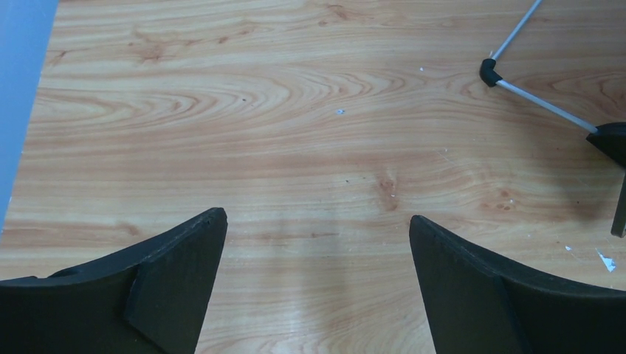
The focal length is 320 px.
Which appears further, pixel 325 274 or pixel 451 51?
pixel 451 51

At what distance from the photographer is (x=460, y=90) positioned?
0.274m

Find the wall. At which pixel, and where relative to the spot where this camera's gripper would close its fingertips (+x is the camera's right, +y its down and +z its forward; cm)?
(18, 88), offset (-29.3, -10.9, 15.9)

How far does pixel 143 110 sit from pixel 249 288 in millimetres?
188

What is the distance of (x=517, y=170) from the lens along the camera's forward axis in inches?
9.96

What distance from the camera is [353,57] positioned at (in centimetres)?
28.9

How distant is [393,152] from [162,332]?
214mm

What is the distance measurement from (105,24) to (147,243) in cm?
32.7

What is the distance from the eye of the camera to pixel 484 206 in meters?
0.247

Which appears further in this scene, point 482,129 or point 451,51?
point 451,51

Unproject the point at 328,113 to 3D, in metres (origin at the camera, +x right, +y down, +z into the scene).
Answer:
(0.008, -0.057, 0.276)

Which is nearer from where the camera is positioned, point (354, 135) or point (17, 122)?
point (354, 135)

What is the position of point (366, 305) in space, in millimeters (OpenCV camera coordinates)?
(35, 92, 233)

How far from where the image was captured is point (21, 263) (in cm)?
25.8

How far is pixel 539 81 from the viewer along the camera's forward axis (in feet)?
0.891

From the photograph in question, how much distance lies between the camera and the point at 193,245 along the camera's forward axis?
0.112m

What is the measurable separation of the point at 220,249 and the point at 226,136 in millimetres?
155

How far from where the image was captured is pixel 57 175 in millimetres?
277
